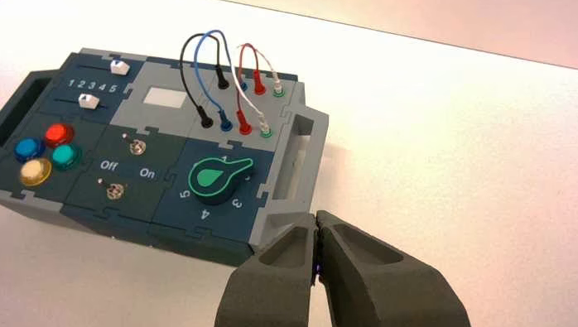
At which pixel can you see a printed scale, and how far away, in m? <92, 85>, 0.44 m
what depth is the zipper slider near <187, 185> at I'd need a view that shows the zipper slider, and this one doesn't.
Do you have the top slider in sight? yes
